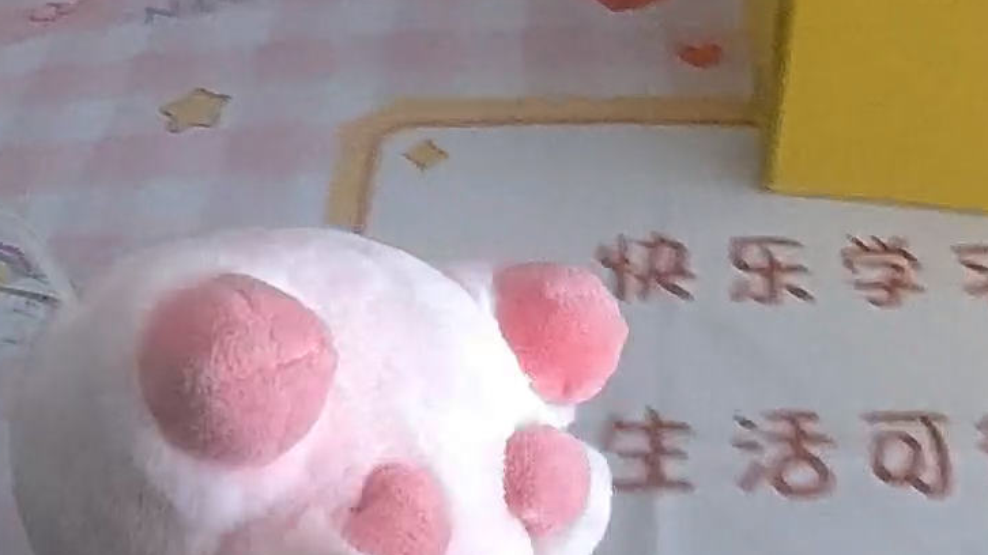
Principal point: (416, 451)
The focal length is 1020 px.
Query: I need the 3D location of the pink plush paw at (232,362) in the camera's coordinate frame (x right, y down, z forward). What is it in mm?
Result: [-11, -5, 90]
